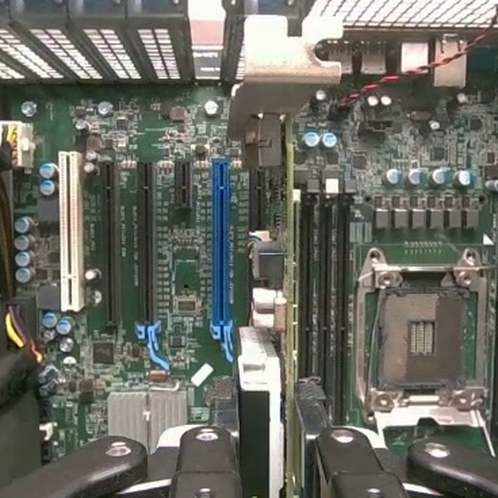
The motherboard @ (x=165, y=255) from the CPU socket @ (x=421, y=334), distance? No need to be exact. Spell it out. Fifteen centimetres.
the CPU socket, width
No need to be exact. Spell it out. Eight centimetres.
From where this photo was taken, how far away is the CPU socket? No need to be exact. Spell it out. Thirty-one centimetres.
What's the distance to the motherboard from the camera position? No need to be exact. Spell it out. Thirty centimetres.
